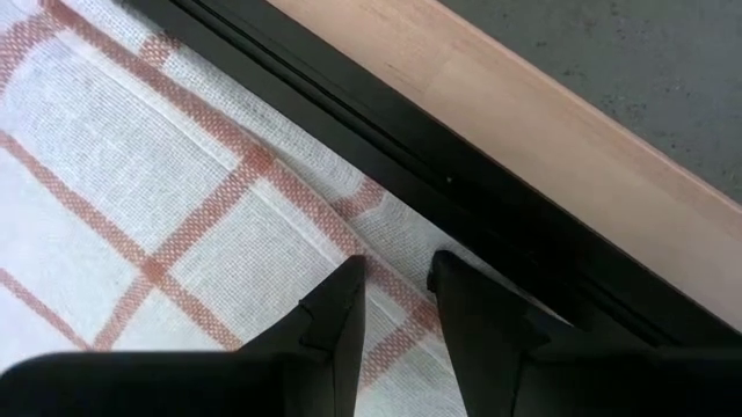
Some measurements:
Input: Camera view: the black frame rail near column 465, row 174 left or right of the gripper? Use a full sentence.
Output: In the photo, the black frame rail near column 465, row 174 is found to the right of the gripper.
